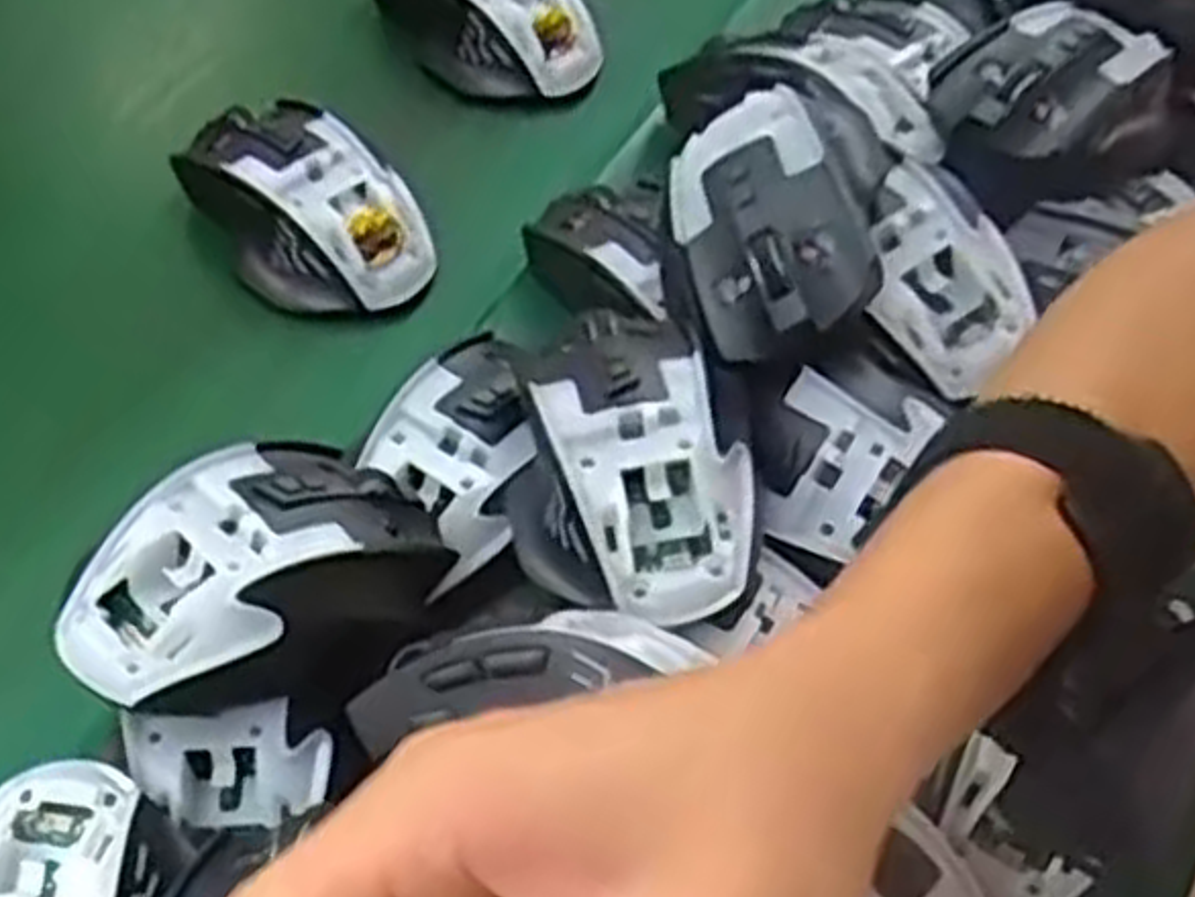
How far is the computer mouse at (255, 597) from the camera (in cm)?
40.2
